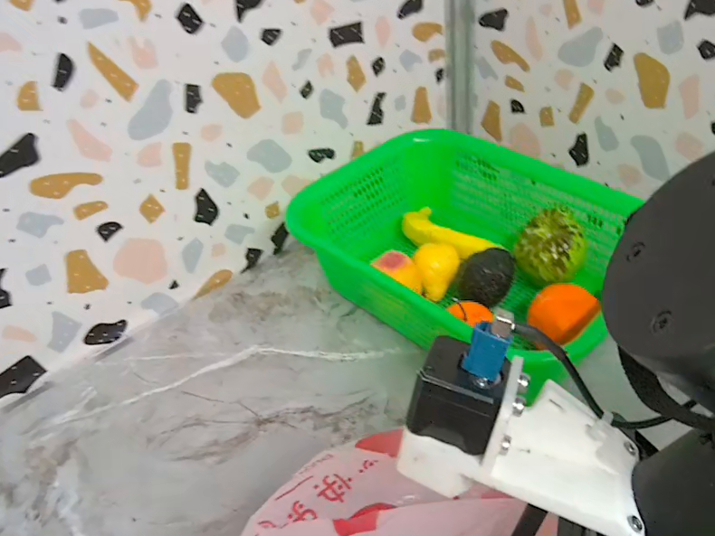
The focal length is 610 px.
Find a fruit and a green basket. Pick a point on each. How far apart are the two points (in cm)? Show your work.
Fruit: at (554, 241), depth ≈ 62.9 cm
Green basket: at (481, 188), depth ≈ 75.2 cm
Gap in the image plane ≈ 10.2 cm
Depth gap = 75.2 - 62.9 = 12.3 cm
Distance = sqrt(gap in the image plane^2 + depth gap^2) = sqrt(10.2^2 + 12.3^2) = 16.0 cm
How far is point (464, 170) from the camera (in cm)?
75.7
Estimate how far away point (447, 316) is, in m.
0.53
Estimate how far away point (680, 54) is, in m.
0.65
